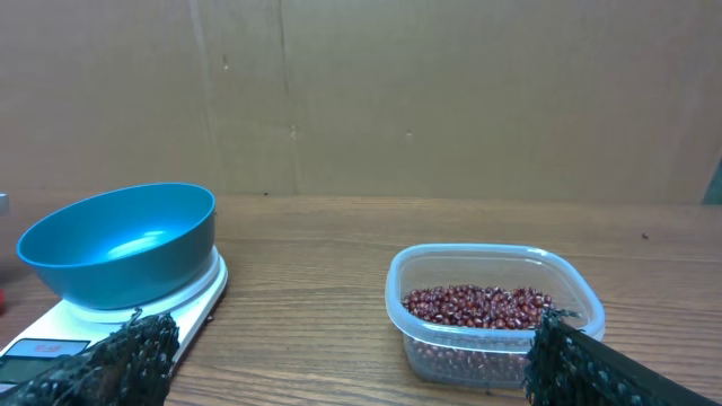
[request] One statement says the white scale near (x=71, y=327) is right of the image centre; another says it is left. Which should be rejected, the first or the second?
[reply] The first.
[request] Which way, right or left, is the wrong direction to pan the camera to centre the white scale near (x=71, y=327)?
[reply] Right.
